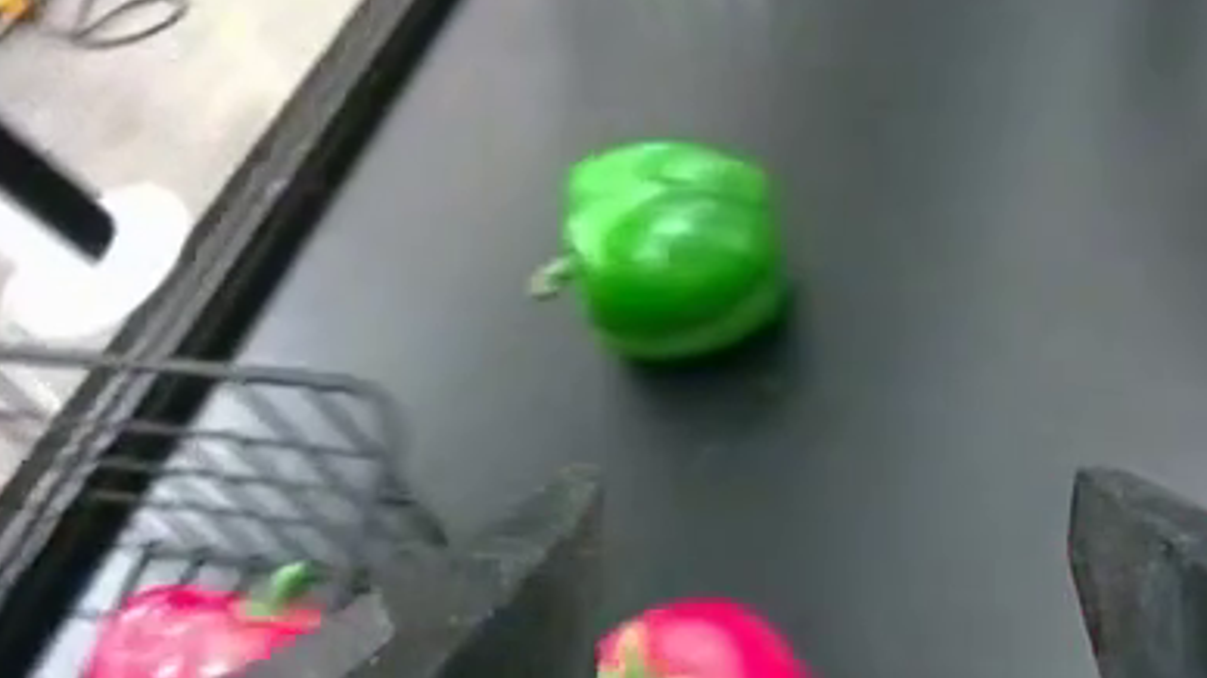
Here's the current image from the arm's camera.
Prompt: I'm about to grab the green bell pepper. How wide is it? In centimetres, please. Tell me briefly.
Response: roughly 7.4 centimeters

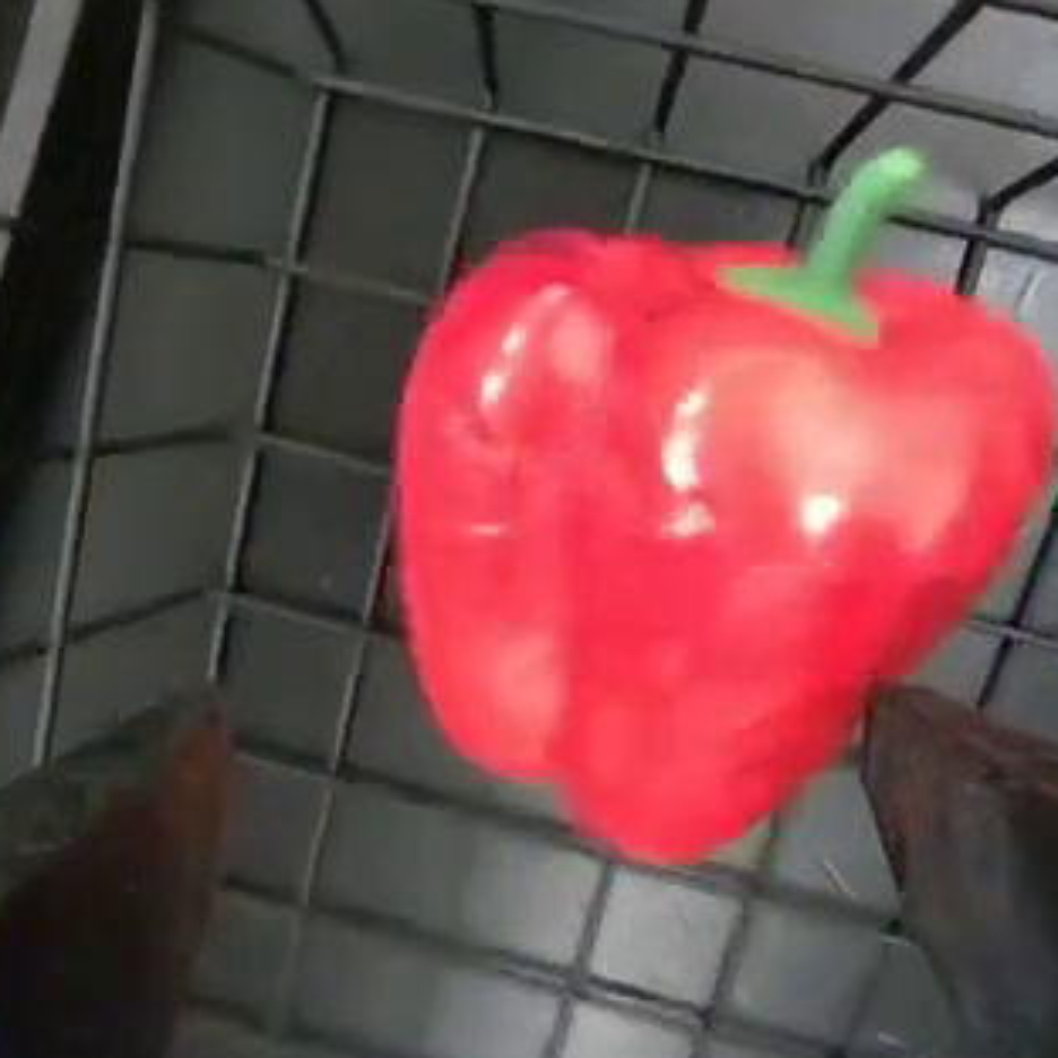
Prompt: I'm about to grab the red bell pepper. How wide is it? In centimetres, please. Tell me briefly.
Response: roughly 7.2 centimeters

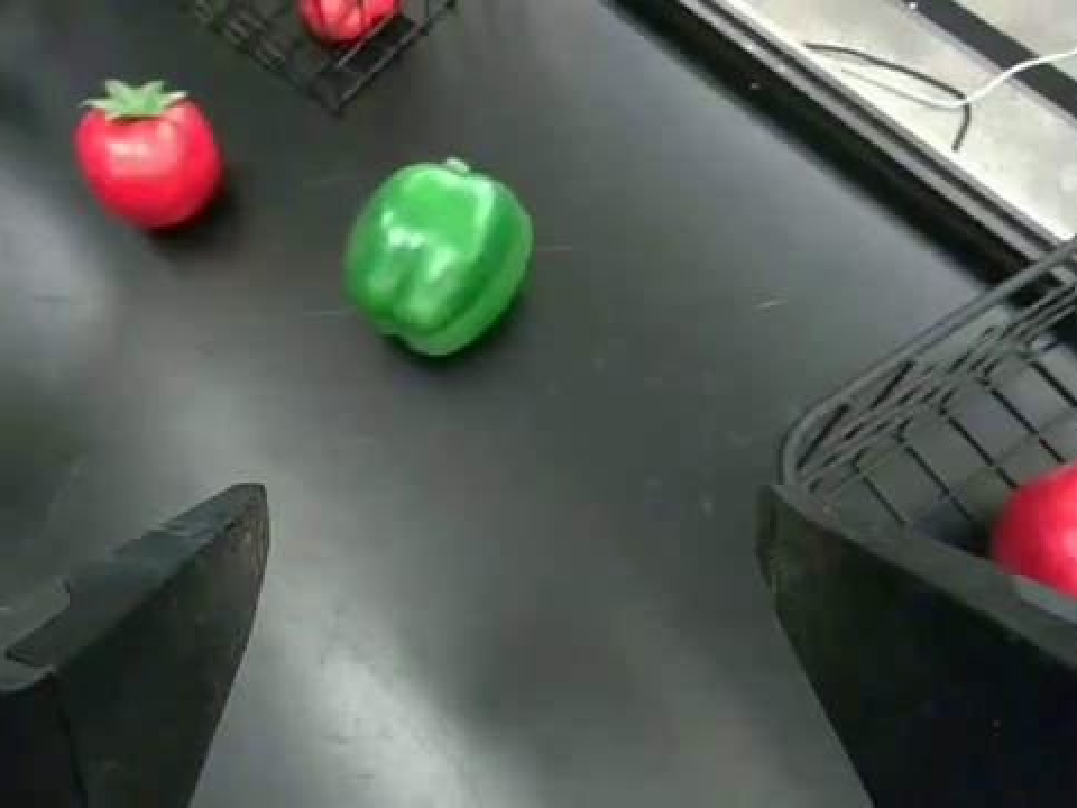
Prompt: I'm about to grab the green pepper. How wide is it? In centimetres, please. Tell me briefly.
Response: roughly 8.1 centimeters

